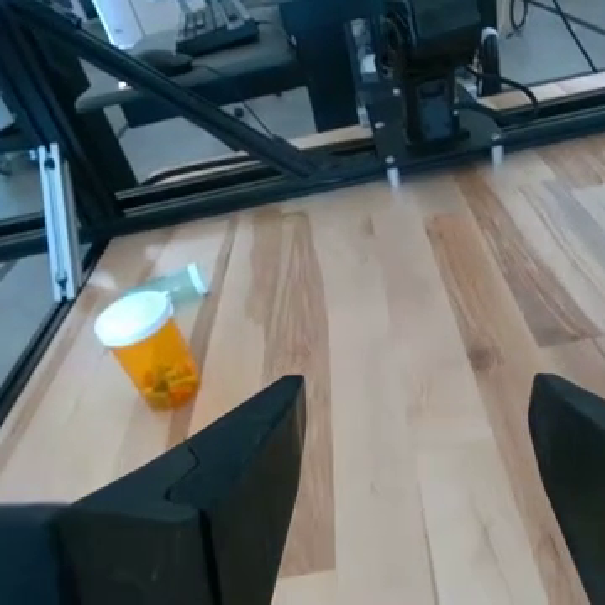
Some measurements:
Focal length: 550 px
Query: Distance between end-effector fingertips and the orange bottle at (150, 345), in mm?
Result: 259 mm in a straight line.
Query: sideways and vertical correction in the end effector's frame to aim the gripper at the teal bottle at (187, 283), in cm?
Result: It's 16.2 cm to the left and 8.3 cm down in the gripper's frame.
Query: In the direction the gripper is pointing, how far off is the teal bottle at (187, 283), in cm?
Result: Close to 32.7 cm.
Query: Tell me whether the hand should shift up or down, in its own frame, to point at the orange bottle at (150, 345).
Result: It's down in the gripper's frame.
